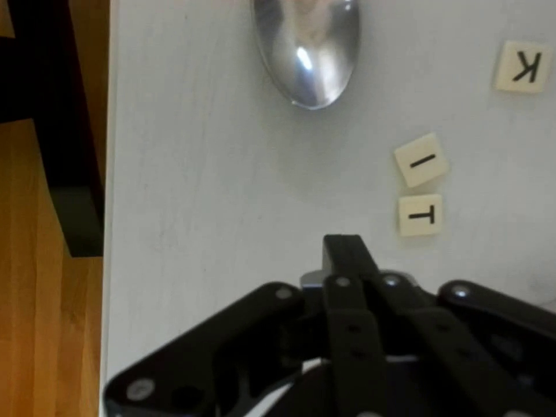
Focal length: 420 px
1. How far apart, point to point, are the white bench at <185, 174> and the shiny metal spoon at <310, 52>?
About 78 mm
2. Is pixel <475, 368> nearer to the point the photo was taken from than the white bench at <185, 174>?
Yes
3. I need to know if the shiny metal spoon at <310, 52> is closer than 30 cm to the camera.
Yes
